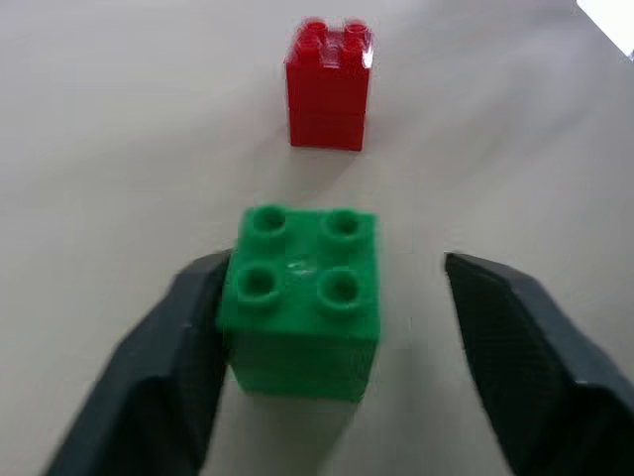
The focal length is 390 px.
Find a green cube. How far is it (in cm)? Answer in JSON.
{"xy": [300, 321], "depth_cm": 7.2}
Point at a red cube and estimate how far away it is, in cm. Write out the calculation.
Pixel: (329, 61)
Edges: (322, 146), (331, 29)
Size in pixels = sqrt((331 - 322)**2 + (146 - 29)**2) = 117 px
Actual size ~ 4.8 cm
Depth = focal length * actual size / size in pixels = 390 * 4.8 / 117 = 16.0 cm
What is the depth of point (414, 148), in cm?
16.6
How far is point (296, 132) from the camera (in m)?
0.165
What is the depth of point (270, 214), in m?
0.089
